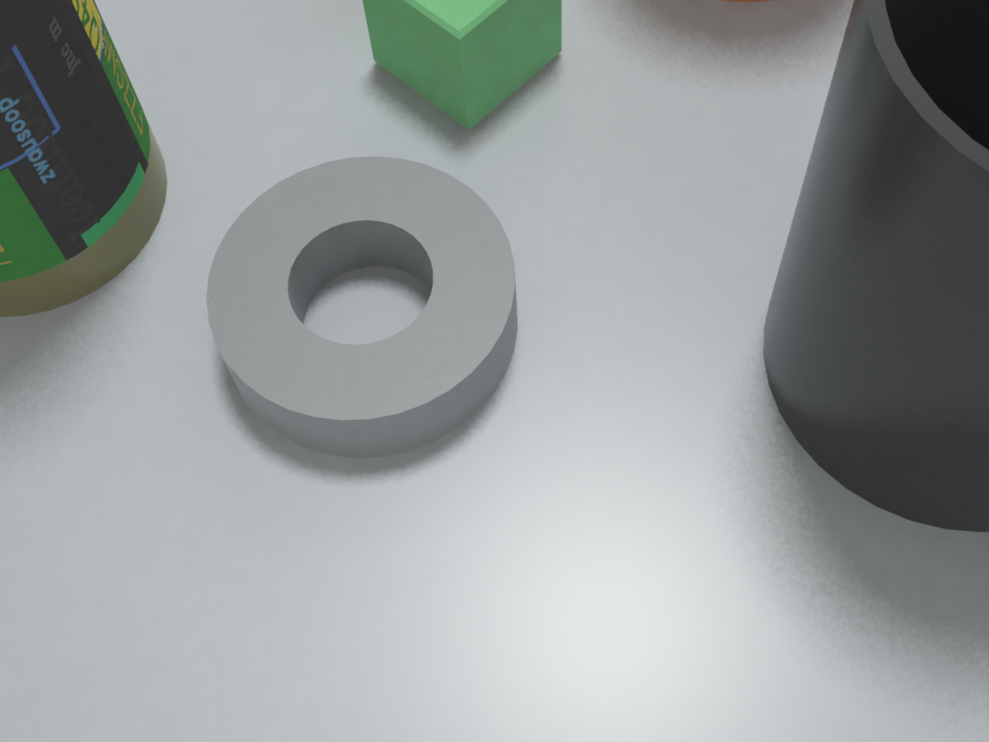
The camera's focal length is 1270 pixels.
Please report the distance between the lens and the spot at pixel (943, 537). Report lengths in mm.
263 millimetres

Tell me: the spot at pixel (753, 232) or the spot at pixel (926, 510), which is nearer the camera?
the spot at pixel (926, 510)

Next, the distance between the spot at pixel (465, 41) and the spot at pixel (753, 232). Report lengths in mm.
81 millimetres

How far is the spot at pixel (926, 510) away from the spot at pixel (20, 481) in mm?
194 millimetres

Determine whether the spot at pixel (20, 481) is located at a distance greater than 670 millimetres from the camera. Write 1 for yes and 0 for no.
0

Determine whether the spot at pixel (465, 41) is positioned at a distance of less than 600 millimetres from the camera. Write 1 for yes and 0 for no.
1

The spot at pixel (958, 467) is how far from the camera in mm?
239 millimetres

